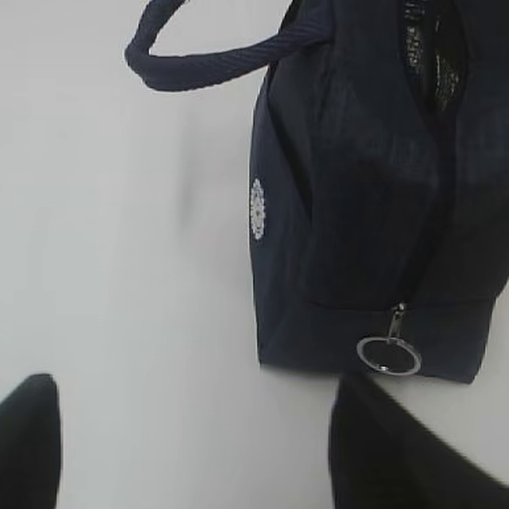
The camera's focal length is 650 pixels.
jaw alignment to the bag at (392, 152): right 7.2 centimeters; up 2.1 centimeters
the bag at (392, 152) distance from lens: 23.2 centimeters
